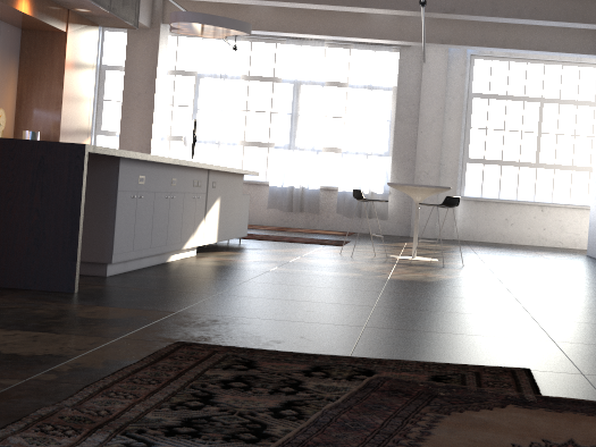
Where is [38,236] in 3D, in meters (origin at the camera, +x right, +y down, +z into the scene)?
(-1.66, 0.08, 6.69)

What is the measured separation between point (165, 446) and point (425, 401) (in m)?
1.18

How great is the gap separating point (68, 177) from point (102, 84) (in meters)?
14.6

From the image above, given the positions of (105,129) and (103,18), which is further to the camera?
(105,129)

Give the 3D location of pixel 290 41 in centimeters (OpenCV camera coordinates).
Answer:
(-15, -366, 2025)

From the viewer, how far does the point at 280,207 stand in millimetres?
20089

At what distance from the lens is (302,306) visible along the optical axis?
668 centimetres

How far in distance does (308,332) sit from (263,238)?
9506 mm

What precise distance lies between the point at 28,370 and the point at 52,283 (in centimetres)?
274

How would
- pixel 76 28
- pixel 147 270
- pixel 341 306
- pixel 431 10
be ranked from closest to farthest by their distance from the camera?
pixel 341 306, pixel 147 270, pixel 76 28, pixel 431 10

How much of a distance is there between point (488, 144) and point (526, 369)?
52.1 ft

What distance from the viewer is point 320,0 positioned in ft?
47.7

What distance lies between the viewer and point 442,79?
777 inches

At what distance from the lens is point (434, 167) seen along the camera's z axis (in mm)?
19816

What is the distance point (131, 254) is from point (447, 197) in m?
4.66

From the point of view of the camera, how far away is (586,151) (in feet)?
65.0

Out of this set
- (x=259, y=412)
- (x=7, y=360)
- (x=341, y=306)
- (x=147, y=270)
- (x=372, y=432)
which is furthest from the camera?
(x=147, y=270)

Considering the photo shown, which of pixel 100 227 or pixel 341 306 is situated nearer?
pixel 341 306

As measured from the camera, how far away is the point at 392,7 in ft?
47.3

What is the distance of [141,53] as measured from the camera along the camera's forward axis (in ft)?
58.2

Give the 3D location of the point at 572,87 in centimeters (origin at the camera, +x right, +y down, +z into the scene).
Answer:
(554, -274, 1982)

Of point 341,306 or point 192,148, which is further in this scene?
point 192,148

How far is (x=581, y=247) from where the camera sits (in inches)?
778
